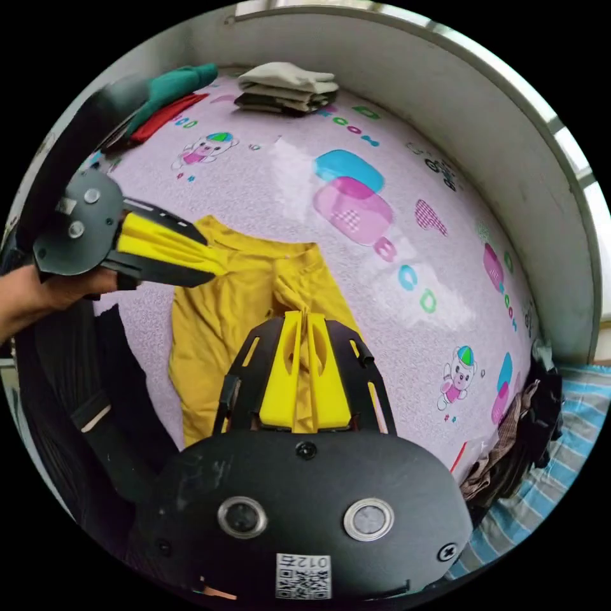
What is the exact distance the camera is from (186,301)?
0.838 feet

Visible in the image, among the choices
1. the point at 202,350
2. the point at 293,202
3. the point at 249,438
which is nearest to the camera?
the point at 249,438

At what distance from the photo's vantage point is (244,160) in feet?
0.981

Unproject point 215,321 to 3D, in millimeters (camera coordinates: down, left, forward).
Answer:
(16, 135, 255)

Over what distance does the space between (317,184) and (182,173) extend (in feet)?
1.022

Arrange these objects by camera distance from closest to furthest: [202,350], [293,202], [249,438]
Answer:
[249,438] < [202,350] < [293,202]

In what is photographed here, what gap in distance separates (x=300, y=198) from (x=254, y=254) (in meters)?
0.145

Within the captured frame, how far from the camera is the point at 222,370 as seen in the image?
250 millimetres

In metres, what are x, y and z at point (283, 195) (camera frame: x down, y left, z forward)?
(-0.220, 0.038, 0.299)

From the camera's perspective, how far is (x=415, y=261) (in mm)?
324

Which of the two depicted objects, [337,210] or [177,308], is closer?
[177,308]

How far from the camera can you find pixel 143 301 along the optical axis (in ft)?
0.798

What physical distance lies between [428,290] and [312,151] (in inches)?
16.11

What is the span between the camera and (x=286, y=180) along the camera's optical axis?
11.97 inches

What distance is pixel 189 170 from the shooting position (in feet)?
0.921

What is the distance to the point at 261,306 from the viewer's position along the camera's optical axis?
0.883 feet

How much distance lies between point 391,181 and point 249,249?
38.5 centimetres

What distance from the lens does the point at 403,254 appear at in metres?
0.321

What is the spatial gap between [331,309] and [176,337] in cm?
25.5

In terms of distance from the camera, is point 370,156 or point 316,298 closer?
point 316,298

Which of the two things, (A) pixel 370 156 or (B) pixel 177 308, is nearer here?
(B) pixel 177 308

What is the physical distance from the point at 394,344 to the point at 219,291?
310 millimetres

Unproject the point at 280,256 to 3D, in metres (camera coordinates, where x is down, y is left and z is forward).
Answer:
(-0.088, 0.037, 0.282)
